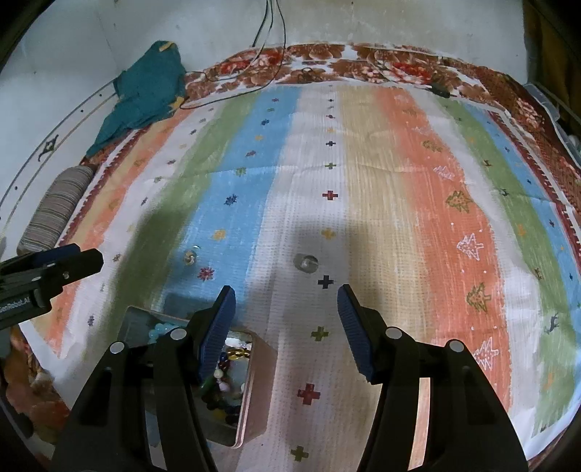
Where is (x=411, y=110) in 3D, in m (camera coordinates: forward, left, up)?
(0.399, -0.280, 0.292)

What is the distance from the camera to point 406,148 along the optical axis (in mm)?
321

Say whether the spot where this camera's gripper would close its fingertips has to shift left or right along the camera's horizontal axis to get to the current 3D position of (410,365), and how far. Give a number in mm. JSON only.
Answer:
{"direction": "right", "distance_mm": 37}

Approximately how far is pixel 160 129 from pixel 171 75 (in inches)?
15.68

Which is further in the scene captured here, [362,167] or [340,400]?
[362,167]

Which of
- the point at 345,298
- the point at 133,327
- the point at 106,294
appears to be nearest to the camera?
the point at 345,298

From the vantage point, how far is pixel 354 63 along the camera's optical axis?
0.572 m

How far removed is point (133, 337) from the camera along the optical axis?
0.548ft

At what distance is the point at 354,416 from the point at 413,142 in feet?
1.339

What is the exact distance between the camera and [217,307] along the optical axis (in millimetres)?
95

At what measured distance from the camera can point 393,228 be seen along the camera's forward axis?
246mm

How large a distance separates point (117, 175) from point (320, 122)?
534 millimetres

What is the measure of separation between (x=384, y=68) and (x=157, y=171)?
0.751m

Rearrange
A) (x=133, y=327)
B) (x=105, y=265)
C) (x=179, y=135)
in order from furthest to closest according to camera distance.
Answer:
(x=179, y=135)
(x=105, y=265)
(x=133, y=327)

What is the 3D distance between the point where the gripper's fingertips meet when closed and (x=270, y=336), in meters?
0.098

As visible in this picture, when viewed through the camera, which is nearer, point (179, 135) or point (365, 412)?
point (365, 412)

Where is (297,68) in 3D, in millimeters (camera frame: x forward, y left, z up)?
(615, -26, 589)

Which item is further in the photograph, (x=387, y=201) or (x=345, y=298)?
(x=387, y=201)

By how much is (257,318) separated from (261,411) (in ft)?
0.321

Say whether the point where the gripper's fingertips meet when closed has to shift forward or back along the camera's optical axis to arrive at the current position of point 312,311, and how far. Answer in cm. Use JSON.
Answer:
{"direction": "forward", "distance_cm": 8.1}

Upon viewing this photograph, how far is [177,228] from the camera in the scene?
0.990 ft

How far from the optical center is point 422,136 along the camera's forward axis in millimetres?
338

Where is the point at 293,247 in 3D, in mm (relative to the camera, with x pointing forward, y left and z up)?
(253, -4, -12)

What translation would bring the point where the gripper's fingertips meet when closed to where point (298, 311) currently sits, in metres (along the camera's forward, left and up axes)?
(0.083, -0.007, -0.037)

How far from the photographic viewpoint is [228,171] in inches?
14.00

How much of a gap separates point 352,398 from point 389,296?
0.107 metres

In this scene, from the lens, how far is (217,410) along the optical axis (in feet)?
0.521
